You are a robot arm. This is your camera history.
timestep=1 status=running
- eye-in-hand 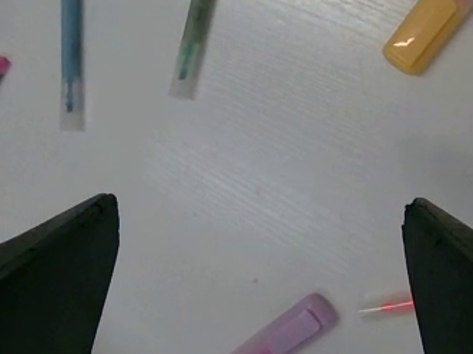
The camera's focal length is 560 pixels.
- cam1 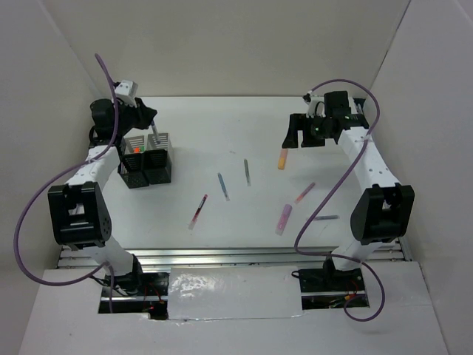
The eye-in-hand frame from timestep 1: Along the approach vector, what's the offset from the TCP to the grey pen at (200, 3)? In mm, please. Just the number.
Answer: 207
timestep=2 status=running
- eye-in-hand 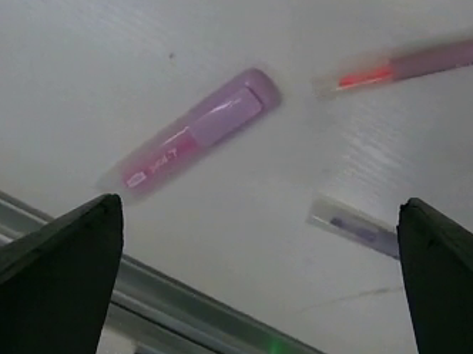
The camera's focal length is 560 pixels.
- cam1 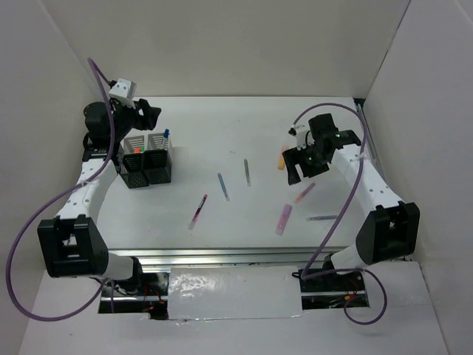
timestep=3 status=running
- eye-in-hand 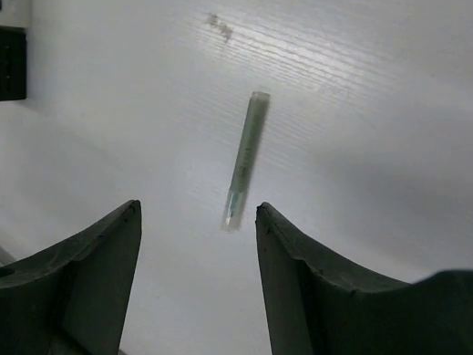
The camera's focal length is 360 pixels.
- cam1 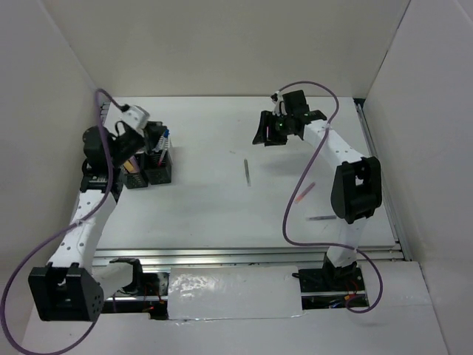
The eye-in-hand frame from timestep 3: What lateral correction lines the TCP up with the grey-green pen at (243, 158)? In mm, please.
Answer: right: 31
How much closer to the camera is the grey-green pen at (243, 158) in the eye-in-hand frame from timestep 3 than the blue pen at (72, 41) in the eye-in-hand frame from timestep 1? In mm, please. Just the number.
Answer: 105
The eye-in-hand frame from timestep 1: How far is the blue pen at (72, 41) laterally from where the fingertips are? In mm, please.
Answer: left: 142
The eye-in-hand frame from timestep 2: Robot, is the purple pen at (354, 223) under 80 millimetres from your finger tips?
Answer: no
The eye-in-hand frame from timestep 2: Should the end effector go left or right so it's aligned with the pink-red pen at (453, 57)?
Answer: right
